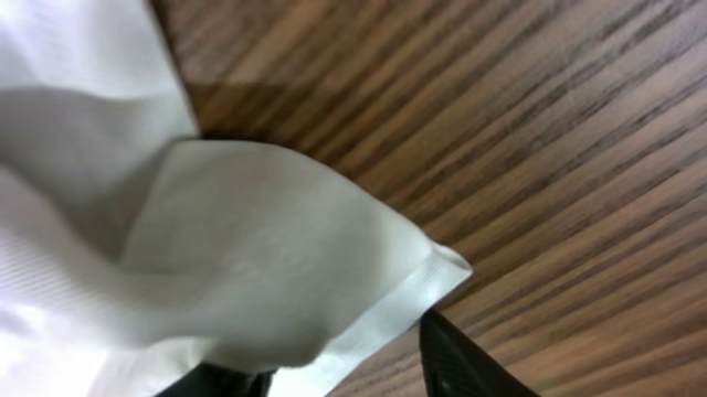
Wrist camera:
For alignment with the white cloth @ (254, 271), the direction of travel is left.
